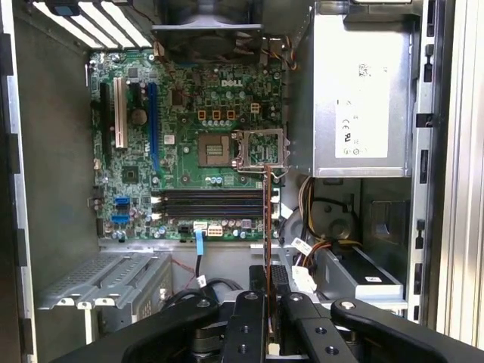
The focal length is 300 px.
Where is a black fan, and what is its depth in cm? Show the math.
Location: (200, 30)
Endpoints: (153, 31), (262, 31)
Size in pixels = 262 - 153 = 109 px
True size: about 8.7 cm
Distance = focal length * true size / size in pixels = 300 * 8.7 / 109 = 23.9 cm
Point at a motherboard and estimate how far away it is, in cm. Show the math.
Location: (187, 136)
Endpoints: (94, 145), (286, 145)
Size in pixels = 286 - 94 = 192 px
True size: about 24.6 cm
Distance = focal length * true size / size in pixels = 300 * 24.6 / 192 = 38.4 cm
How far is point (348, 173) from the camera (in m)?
0.245
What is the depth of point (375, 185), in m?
0.343
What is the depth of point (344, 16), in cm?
23.0
